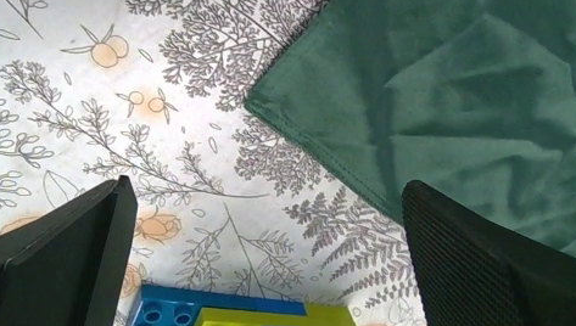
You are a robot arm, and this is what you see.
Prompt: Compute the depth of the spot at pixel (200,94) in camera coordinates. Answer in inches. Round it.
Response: The spot at pixel (200,94) sits about 9 inches away.

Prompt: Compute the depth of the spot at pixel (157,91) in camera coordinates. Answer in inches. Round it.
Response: The spot at pixel (157,91) sits about 9 inches away.

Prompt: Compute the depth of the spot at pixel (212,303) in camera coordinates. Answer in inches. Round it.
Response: The spot at pixel (212,303) sits about 11 inches away.

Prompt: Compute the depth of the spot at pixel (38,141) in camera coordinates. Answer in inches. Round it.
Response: The spot at pixel (38,141) sits about 9 inches away.

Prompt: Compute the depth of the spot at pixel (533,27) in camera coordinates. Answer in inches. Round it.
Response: The spot at pixel (533,27) sits about 10 inches away.

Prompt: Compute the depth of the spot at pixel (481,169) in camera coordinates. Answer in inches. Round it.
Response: The spot at pixel (481,169) sits about 12 inches away.

